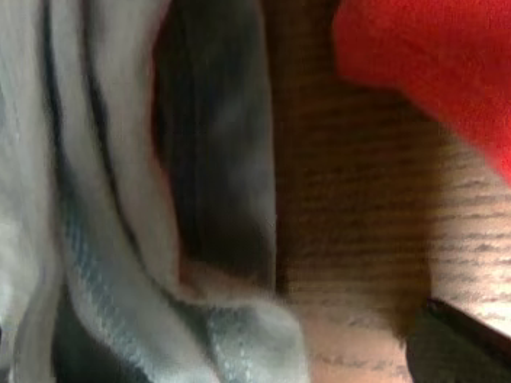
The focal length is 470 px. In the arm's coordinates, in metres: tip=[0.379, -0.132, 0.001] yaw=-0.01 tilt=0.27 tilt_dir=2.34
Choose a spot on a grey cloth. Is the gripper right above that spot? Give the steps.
Grey cloth: pixel (7, 92)
Spot straight below the gripper: (200, 322)
Gap right in the picture ≈ -0.040 m
Gap up in the picture ≈ 0.045 m
Picture right, in the arm's axes = (cos(yaw), sin(yaw)) = (cos(-0.01), sin(-0.01)) = (1.000, -0.010)
Picture up, in the arm's axes = (-sin(yaw), cos(yaw)) = (0.010, 1.000)
Move = gap right * picture right + gap up * picture up = -0.040 * (1.000, -0.010) + 0.045 * (0.010, 1.000) = (-0.040, 0.045) m
New position = tip + move = (0.379, -0.132) + (-0.040, 0.045) = (0.339, -0.087) m
Distance to move = sqrt((-0.040)^2 + 0.045^2) = 0.060 m
Lined up (within 0.02 m)? 0.060 >= 0.02, so no
